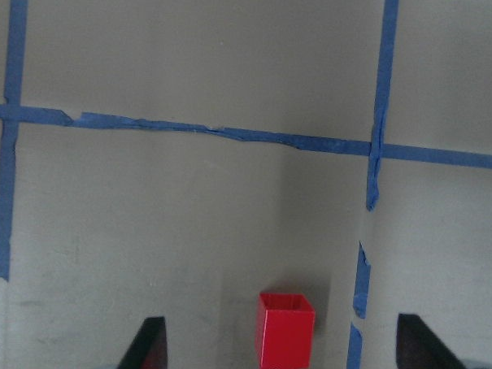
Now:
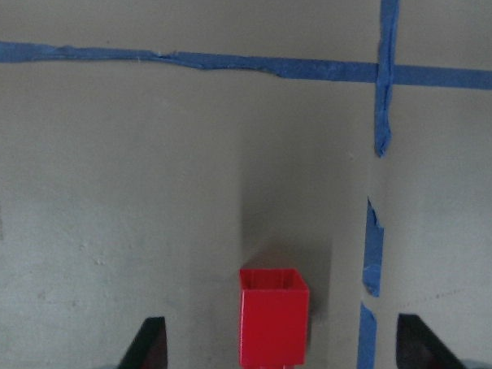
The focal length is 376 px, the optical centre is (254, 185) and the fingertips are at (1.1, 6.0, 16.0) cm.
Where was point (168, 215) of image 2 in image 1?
[208, 249]
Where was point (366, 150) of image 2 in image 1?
[359, 206]
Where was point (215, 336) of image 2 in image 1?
[237, 346]
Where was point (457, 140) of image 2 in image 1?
[428, 201]
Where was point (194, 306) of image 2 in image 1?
[223, 321]
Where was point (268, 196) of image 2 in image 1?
[285, 237]
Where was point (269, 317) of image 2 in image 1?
[284, 331]
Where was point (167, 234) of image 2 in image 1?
[206, 264]
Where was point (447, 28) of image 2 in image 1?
[423, 118]
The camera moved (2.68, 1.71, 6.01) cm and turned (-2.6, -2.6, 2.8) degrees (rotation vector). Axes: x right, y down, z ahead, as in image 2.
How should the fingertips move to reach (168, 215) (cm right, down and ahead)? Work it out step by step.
Match in image 1: (208, 249)
Lens distortion: small
Without the rotation = (208, 249) rotated by (2.6, 2.6, -2.8) degrees = (228, 233)
Shift in x = 228 - 168 = 60 px
Pixels from centre = 228 - 254 = -26 px
Depth = (focal length * move right - pixels from centre * move ahead) / shift = (376 * 2.68 - (-26) * 6.01) / 60 = (1007.68 - (-156.26)) / 60 = 1163.94 / 60 = 19.4 cm
Right of the camera = (x - centre x) * depth / focal length = (168 - 254) * 19.4 / 376 = -4.4 cm
Down from the camera = (y - centre y) * depth / focal length = (215 - 185) * 19.4 / 376 = 1.5 cm
From the fingertips = (right, down, depth) - fingertips = (-4.4, 1.5, 19.4) - (1.1, 6.0, 16.0) = (-5.5, -4.5, 3.4) cm
Between the fingers? no
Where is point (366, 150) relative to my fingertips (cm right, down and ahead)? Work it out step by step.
Match in image 1: (359, 206)
Lens distortion: small
Without the rotation = (359, 206) rotated by (2.6, 2.6, -2.8) degrees = (378, 183)
Shift in y = 183 - 150 = 33 px
Pixels from centre = 183 - 185 = -2 px
Depth = (focal length * move down - pixels from centre * move ahead) / shift = (376 * 1.71 - (-2) * 6.01) / 33 = (642.96 - (-12.02)) / 33 = 654.98 / 33 = 19.8 cm
Right of the camera = (x - centre x) * depth / focal length = (366 - 254) * 19.8 / 376 = 5.9 cm
Down from the camera = (y - centre y) * depth / focal length = (150 - 185) * 19.8 / 376 = -1.8 cm
From the fingertips = (right, down, depth) - fingertips = (5.9, -1.8, 19.8) - (1.1, 6.0, 16.0) = (4.8, -7.8, 3.8) cm
Between the fingers? no
